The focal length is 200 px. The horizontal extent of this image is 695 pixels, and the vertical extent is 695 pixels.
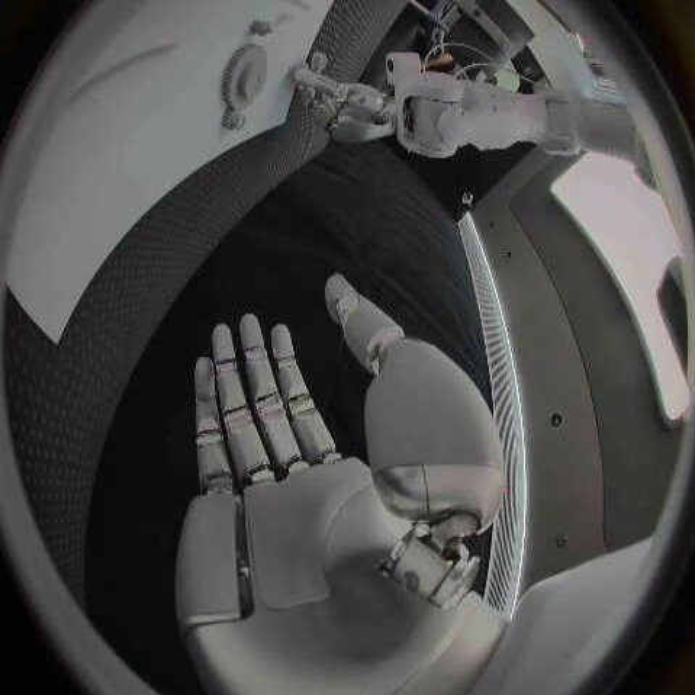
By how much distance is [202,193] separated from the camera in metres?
0.18

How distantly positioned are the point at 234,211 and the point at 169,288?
168 millimetres

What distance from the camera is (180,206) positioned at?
153mm

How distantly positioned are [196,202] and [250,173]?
0.442 feet

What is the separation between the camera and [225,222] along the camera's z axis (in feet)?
0.93

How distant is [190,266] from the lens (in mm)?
238

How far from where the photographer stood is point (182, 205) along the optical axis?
154mm

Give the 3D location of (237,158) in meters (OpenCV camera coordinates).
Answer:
(-0.158, -0.219, 0.207)

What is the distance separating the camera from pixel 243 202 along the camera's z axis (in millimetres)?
308

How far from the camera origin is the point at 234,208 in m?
0.29

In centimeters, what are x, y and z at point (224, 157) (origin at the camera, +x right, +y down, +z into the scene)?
(-15.8, -19.7, 17.8)

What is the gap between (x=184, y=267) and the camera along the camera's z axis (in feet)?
0.73
